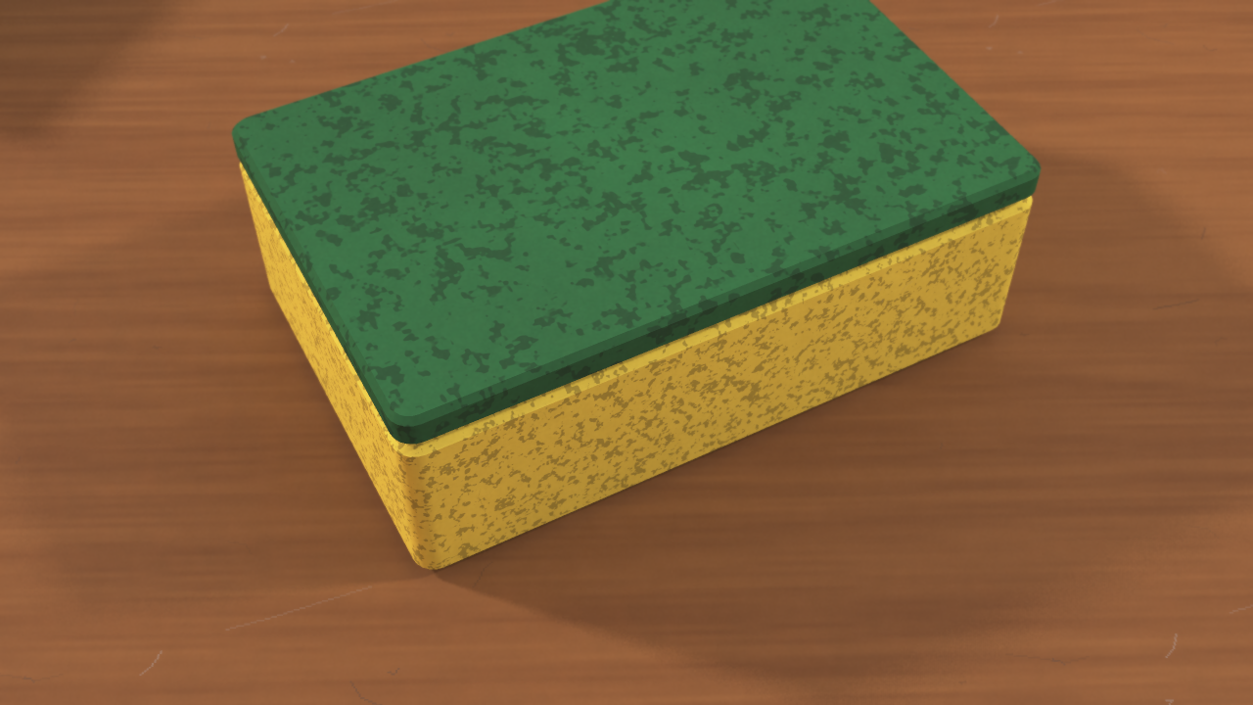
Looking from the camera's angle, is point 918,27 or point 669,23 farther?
point 918,27

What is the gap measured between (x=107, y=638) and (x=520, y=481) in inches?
2.66

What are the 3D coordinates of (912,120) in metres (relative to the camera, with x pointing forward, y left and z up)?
(0.256, -0.047, 0.038)

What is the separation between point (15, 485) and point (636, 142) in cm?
11.7

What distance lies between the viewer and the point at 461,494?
23.2 centimetres

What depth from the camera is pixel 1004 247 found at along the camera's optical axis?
0.259 metres

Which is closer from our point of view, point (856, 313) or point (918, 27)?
point (856, 313)

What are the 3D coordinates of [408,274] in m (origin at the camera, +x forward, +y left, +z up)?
(0.233, 0.033, 0.012)

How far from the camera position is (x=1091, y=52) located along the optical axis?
330 mm

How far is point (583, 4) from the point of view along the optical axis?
342 mm

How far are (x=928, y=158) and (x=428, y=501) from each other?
0.318 ft

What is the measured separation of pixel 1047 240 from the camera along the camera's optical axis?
0.293 metres

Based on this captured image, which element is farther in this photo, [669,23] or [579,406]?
[669,23]

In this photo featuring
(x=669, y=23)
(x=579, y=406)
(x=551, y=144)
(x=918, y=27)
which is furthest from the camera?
(x=918, y=27)

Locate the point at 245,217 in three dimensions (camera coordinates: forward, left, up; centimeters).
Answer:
(29.7, 7.3, 2.6)

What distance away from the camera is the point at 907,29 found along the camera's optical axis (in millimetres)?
336

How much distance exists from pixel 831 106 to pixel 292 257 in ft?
0.302

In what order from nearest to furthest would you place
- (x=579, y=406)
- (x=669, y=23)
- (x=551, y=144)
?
(x=579, y=406), (x=551, y=144), (x=669, y=23)

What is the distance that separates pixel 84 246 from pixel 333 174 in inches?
2.81

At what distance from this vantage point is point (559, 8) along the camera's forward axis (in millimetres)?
341

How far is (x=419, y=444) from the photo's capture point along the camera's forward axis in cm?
22.1

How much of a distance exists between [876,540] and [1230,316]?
0.085 metres

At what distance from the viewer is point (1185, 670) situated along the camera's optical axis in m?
0.233
